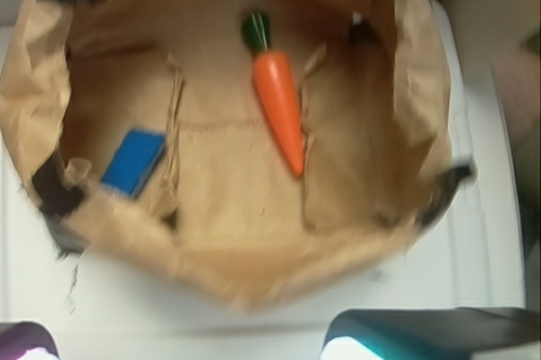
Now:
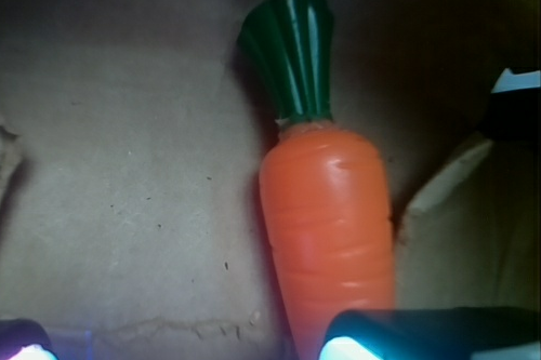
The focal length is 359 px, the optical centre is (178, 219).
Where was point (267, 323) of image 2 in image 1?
[263, 119]
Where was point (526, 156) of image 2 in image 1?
[367, 45]
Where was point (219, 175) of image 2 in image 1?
[242, 75]
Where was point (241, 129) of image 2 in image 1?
[248, 59]
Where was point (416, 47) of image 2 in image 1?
[308, 16]
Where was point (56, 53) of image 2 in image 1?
[187, 46]
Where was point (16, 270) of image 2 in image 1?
[185, 110]
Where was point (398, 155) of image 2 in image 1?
[308, 56]
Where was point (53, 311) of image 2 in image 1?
[196, 120]
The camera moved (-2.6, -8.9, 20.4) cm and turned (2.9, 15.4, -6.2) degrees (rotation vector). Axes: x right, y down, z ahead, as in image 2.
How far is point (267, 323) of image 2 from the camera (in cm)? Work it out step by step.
Match in image 1: (263, 119)
Lens distortion: small
Corrected for the turn = (263, 119) rotated by (-2.9, -15.4, 6.2) degrees = (174, 145)
Parallax in y = 145 - 323 = -178 px
Pixels from centre = 145 - 219 = -74 px
Depth = (focal length * move down - pixels from centre * move ahead) / parallax = (359 * (-8.9) - (-74) * 20.4) / (-178) = (-3195.1 - (-1509.6)) / (-178) = -1685.5 / (-178) = 9.5 cm
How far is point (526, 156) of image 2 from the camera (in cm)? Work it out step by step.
Match in image 1: (367, 45)
Lens distortion: too large to triangulate
Depth: about 10.1 cm
